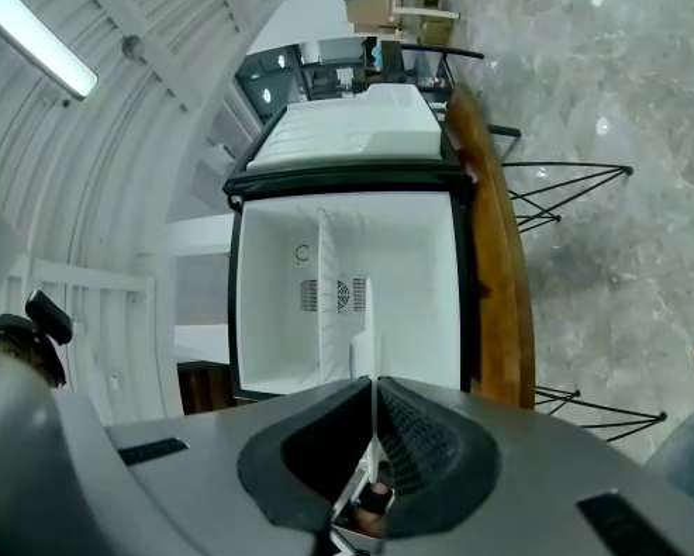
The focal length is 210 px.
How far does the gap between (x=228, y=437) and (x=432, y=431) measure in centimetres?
6.6

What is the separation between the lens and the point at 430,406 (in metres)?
0.069

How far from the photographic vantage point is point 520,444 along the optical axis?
1.53 inches

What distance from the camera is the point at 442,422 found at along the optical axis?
0.190 feet

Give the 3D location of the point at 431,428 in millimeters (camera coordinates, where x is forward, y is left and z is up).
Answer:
(62, -28, -53)

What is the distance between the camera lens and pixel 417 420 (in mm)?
69

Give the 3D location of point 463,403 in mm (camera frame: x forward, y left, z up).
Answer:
(68, -44, -49)

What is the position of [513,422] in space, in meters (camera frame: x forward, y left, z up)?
(0.049, -0.053, -0.049)

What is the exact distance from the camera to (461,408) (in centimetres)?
6.4

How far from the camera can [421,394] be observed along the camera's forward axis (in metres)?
0.078

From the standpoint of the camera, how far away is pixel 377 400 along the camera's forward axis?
0.097m

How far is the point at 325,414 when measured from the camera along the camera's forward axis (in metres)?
0.070

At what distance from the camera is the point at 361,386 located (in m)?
0.095
